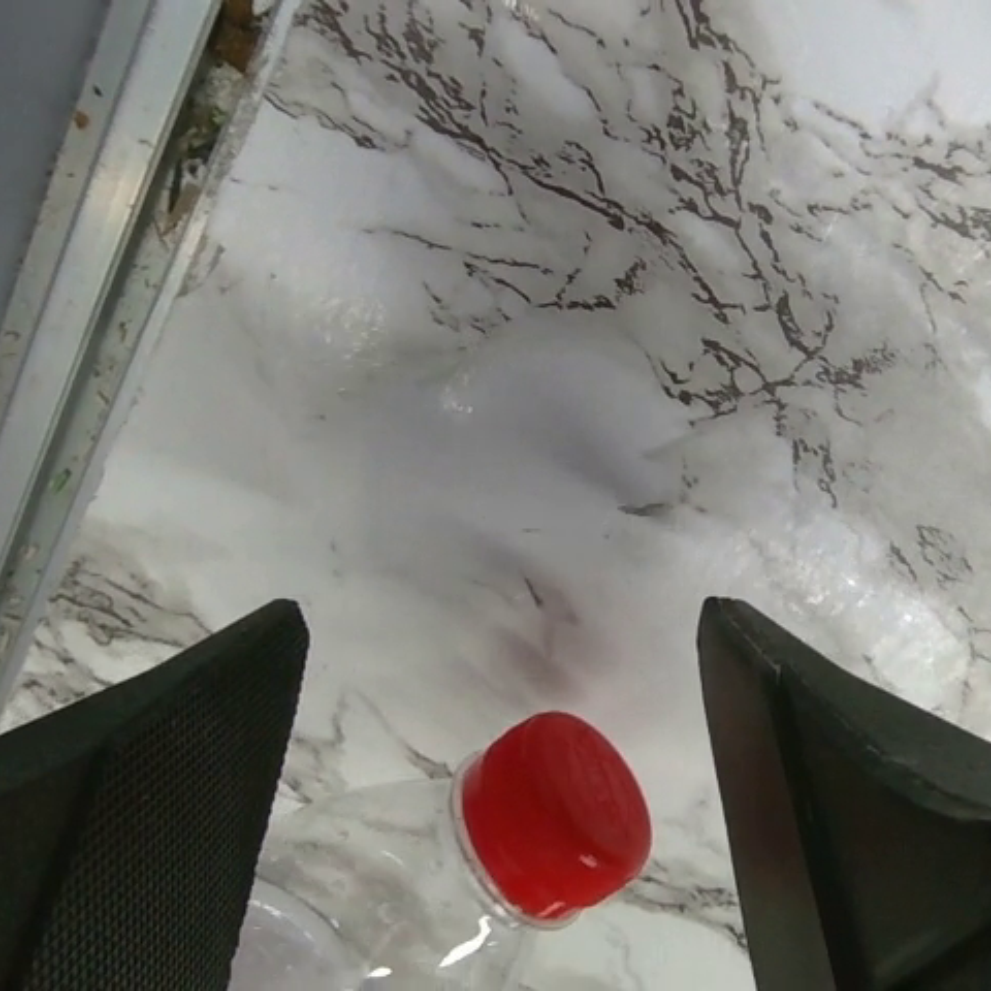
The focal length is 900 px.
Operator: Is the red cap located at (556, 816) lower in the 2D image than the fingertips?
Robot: Yes.
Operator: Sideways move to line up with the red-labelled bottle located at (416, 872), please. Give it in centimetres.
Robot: 2.3 cm left to line up with the red-labelled bottle located at (416, 872).
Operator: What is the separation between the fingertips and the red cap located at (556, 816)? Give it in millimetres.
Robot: The gap is 33 mm.
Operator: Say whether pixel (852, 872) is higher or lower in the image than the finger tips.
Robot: Pixel (852, 872) is lower in the image.
